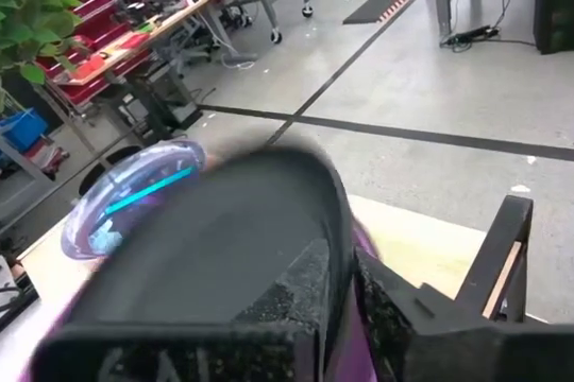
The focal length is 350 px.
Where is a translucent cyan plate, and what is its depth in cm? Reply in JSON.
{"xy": [129, 190], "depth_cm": 34.1}
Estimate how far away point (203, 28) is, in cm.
367.7
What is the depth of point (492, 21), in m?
2.250
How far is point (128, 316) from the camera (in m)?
0.181
